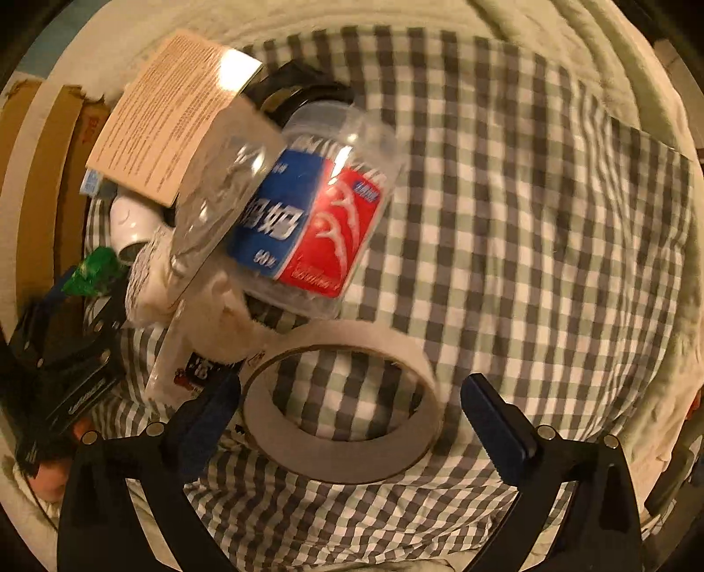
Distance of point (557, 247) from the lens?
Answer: I'd say 4.3 in.
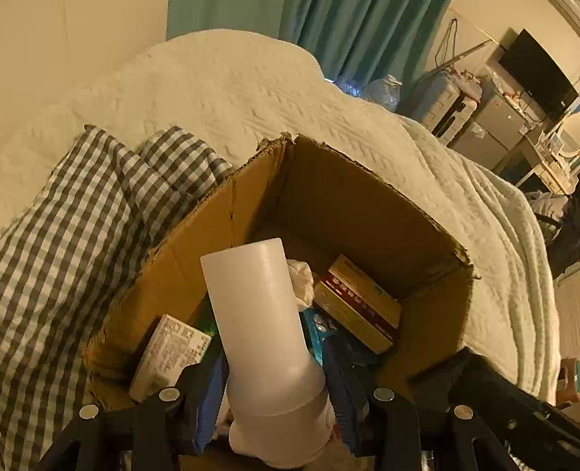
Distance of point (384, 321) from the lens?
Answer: I'd say 11.0 in.
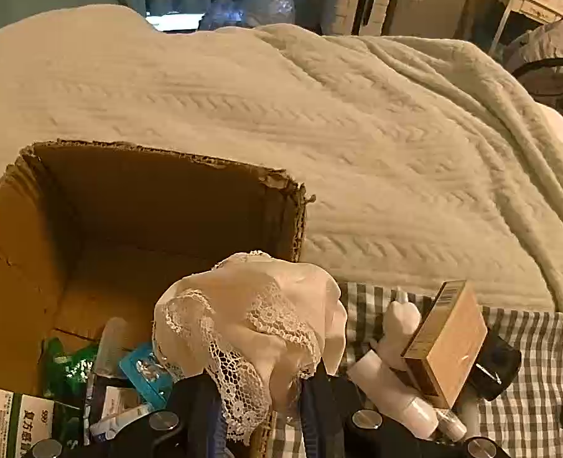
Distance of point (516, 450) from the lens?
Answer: I'd say 11.9 in.
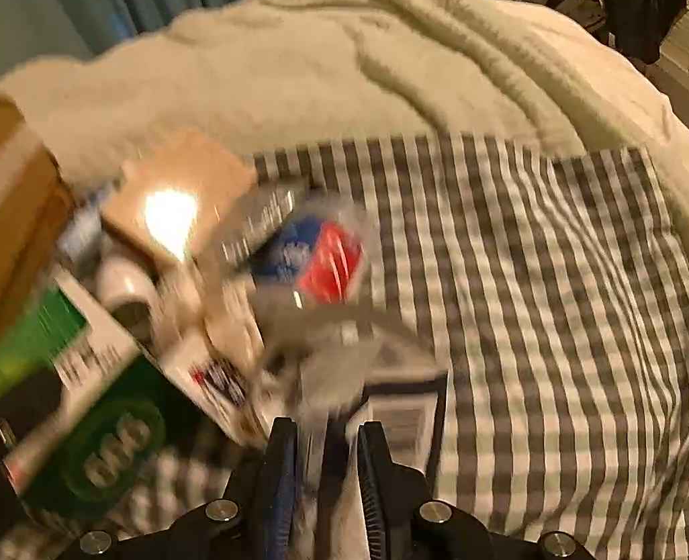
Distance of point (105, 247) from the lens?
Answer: I'd say 11.5 in.
